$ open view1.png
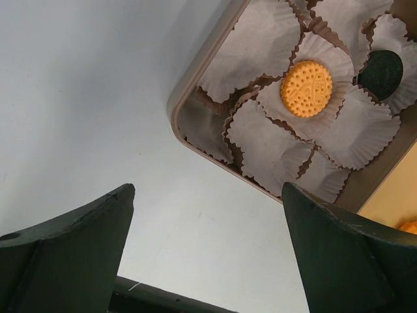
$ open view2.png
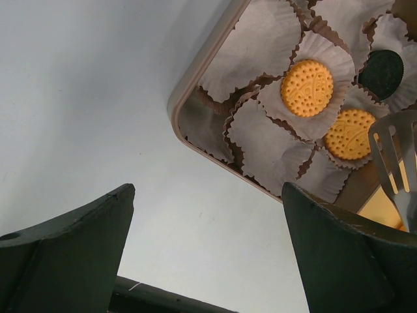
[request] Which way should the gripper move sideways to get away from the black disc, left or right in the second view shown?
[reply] left
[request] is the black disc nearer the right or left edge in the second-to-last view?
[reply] right
